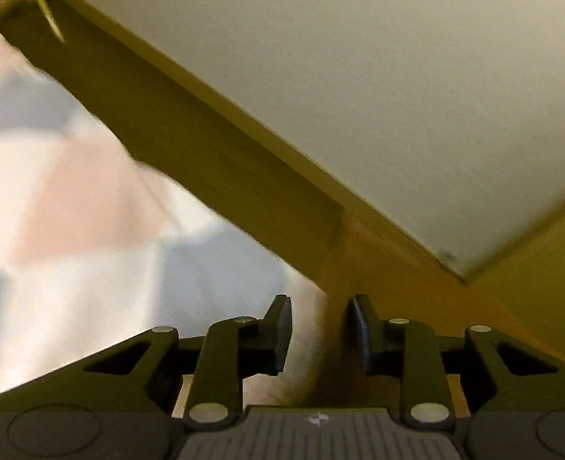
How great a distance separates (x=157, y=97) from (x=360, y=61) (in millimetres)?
807

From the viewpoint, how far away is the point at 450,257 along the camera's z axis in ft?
4.339

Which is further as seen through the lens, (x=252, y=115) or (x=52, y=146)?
(x=252, y=115)

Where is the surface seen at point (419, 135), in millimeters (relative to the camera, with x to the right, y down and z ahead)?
(416, -290, 1059)

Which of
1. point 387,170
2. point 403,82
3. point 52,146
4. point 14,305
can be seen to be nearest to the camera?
point 14,305

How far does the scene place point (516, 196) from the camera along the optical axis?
39.68 inches

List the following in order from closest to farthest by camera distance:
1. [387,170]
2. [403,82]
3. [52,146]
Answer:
[52,146] → [403,82] → [387,170]

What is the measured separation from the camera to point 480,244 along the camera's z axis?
120.8cm

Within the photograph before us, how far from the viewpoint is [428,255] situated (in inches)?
53.29

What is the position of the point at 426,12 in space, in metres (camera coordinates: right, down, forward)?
(0.362, -0.569, 0.796)

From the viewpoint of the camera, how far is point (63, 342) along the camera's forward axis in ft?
0.674

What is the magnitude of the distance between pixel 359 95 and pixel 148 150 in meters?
0.727

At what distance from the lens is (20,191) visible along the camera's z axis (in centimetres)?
22.1

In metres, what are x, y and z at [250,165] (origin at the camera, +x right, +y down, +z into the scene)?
(-0.119, -0.237, 1.352)

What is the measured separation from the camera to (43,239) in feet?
0.724

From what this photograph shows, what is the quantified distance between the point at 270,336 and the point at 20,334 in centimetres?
19.2

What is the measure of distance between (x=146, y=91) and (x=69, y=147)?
123.2cm

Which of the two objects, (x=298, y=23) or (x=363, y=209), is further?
(x=363, y=209)

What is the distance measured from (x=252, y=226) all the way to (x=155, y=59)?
812 millimetres

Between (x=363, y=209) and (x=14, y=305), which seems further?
(x=363, y=209)

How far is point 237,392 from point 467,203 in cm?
123.4

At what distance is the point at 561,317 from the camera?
85.8 centimetres

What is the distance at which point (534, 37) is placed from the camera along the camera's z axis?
0.678 metres
